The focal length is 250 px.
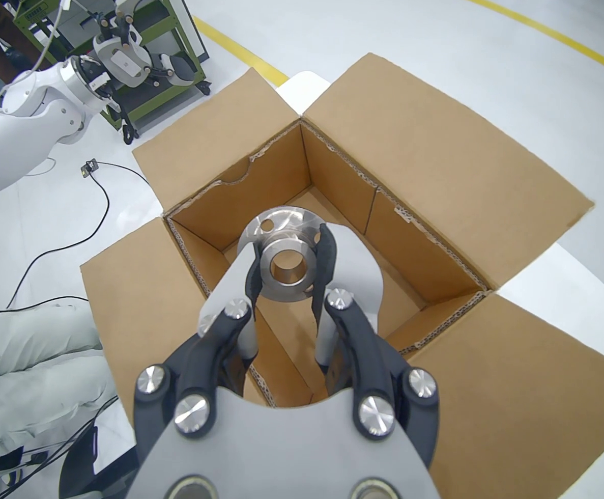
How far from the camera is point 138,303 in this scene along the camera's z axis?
263mm

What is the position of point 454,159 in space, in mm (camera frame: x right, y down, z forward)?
(163, -97, 256)

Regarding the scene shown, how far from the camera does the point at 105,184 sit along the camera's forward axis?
139.6 centimetres

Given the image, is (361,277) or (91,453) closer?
(361,277)

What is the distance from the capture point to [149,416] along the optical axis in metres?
0.059

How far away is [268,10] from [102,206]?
197.9 centimetres

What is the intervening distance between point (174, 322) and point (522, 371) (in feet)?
1.084

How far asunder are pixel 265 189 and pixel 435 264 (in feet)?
0.875

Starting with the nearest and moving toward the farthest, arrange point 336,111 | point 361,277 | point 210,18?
point 361,277 < point 336,111 < point 210,18

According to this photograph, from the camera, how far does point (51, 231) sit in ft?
4.329

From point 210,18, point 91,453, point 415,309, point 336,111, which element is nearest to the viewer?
point 336,111

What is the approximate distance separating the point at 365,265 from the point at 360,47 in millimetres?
2006

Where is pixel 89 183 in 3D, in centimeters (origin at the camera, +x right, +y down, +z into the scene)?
(-135.1, -41.8, 141.9)

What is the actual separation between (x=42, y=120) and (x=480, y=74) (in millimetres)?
1945

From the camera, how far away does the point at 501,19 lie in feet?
4.761

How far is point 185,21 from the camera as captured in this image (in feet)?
4.314

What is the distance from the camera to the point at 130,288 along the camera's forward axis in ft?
0.889

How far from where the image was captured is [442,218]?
0.819 ft

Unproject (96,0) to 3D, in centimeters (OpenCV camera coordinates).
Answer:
(-104.9, -127.8, 102.5)

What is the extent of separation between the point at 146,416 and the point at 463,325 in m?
0.248

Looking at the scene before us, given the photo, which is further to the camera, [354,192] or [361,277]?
[354,192]

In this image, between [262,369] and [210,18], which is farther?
[210,18]

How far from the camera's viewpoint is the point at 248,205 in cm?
39.2
